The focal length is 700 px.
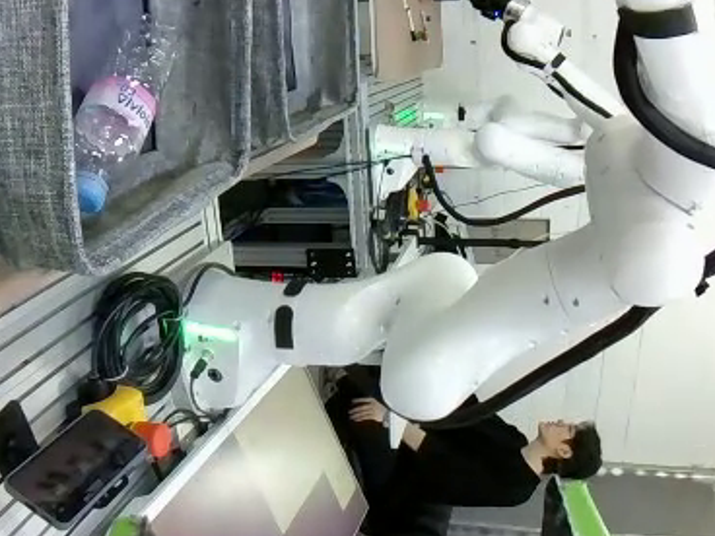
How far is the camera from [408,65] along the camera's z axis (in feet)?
7.074

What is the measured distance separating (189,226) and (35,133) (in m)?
0.628

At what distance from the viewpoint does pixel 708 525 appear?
341.1 centimetres

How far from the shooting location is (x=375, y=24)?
1764mm

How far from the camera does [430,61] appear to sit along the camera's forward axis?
251.1cm

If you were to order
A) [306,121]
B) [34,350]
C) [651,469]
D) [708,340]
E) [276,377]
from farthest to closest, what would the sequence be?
1. [651,469]
2. [708,340]
3. [276,377]
4. [306,121]
5. [34,350]

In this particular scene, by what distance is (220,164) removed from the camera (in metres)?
0.618

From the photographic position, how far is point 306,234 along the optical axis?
2167mm

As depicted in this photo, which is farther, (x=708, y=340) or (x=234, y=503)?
(x=708, y=340)

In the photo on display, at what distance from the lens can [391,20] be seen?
6.192 feet

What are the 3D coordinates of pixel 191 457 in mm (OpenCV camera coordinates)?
(-222, 252, 896)

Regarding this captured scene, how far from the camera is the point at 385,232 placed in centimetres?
208.6

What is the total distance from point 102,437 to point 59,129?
393 millimetres

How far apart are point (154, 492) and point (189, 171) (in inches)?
17.46

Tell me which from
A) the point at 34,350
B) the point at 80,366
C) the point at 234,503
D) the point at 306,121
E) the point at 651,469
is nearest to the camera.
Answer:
the point at 34,350

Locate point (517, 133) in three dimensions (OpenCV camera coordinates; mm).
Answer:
(457, -389, 1949)

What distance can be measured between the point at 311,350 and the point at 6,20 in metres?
0.646

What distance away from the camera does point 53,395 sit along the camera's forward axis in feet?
2.275

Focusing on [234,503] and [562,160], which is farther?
[562,160]

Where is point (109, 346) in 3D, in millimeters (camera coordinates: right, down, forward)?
(-284, 88, 768)

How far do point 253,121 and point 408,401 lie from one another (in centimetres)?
37.4

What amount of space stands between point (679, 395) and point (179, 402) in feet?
11.035

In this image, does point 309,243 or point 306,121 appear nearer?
point 306,121
